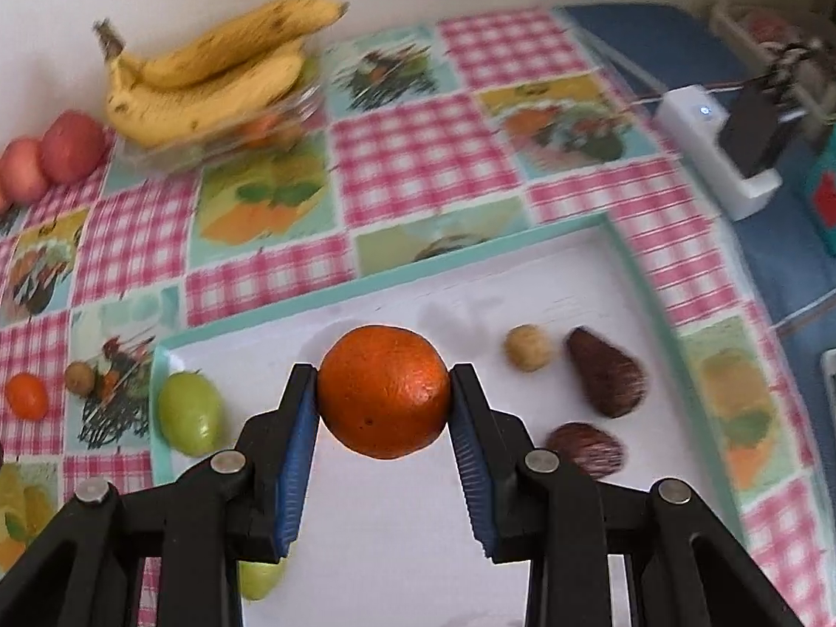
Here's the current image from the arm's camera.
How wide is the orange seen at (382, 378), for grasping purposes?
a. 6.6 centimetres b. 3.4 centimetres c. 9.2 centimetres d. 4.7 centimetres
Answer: b.
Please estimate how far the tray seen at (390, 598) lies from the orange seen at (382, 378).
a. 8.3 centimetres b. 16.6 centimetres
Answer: b.
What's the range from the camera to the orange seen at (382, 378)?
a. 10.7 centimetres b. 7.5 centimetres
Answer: a.
